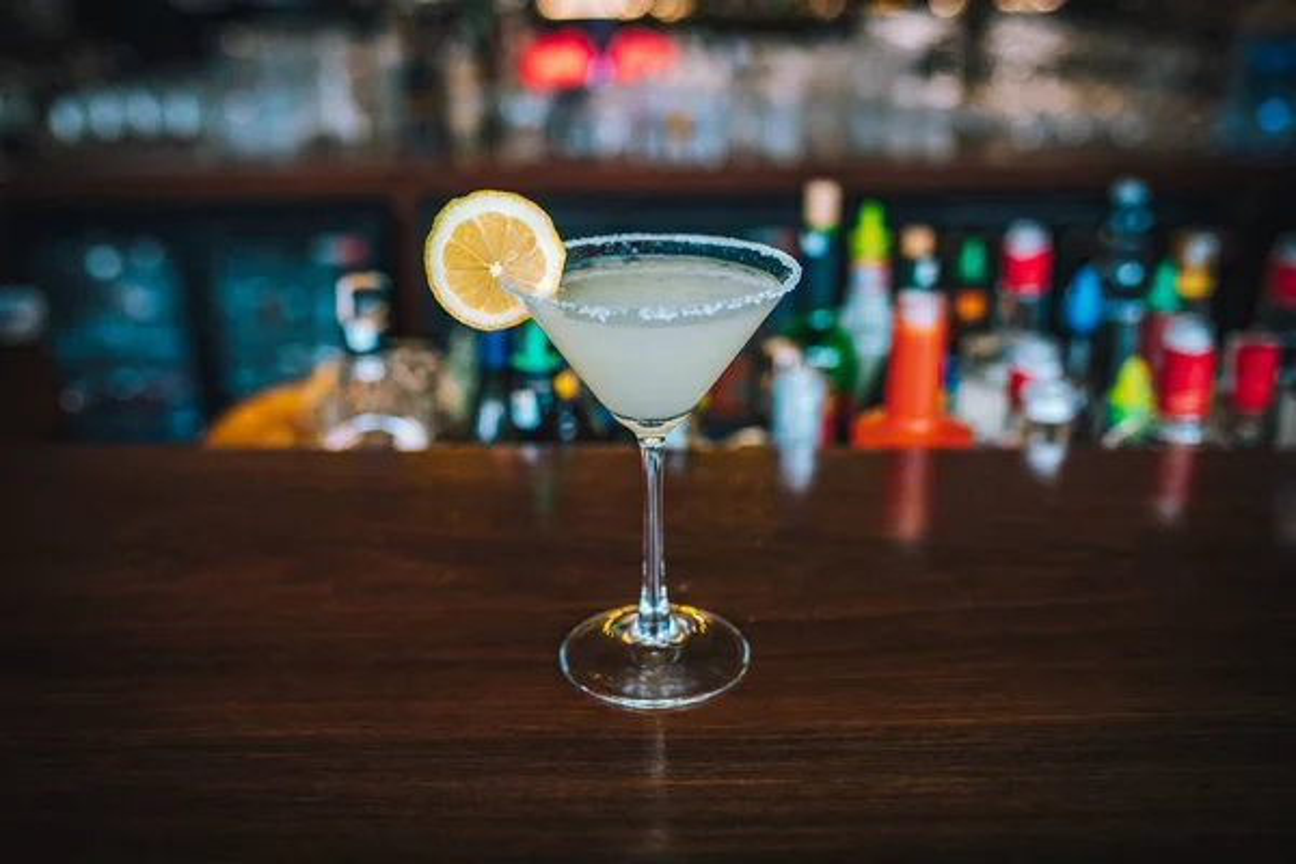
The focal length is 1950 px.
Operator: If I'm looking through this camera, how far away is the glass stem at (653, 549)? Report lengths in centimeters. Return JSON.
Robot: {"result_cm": 74.7}
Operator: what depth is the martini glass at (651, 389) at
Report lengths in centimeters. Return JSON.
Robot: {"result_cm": 72.1}
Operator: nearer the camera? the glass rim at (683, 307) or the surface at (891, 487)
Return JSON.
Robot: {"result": "glass rim at (683, 307)"}
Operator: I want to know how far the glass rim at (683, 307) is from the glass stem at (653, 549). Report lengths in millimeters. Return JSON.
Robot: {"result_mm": 108}
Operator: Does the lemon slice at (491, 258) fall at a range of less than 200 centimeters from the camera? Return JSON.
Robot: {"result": true}
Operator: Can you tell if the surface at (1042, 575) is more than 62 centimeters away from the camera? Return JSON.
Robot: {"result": true}
